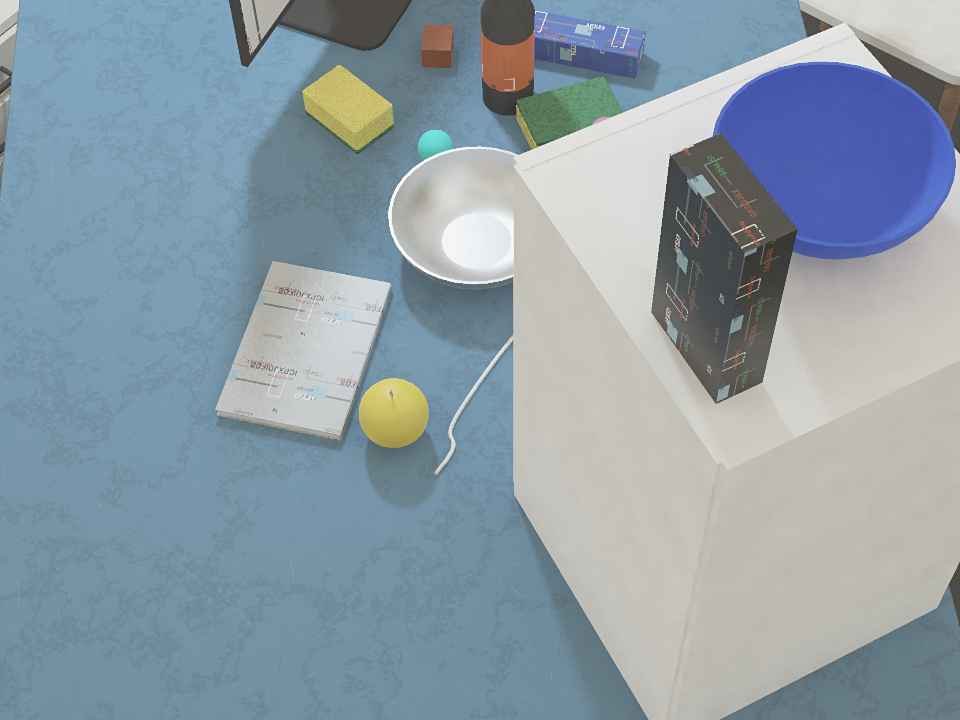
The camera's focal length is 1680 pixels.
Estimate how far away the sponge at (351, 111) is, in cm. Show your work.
True size ≈ 9.9 cm
Edge pixels: (315, 82), (382, 135)
Size in the image = √((382 - 315)² + (135 - 82)²) = 85 px
Depth = focal length · true size / size in the image = 1680 · 9.9 / 85 = 195.7 cm
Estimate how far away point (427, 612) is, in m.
1.601
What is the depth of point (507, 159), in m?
1.852
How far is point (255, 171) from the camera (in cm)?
190.6
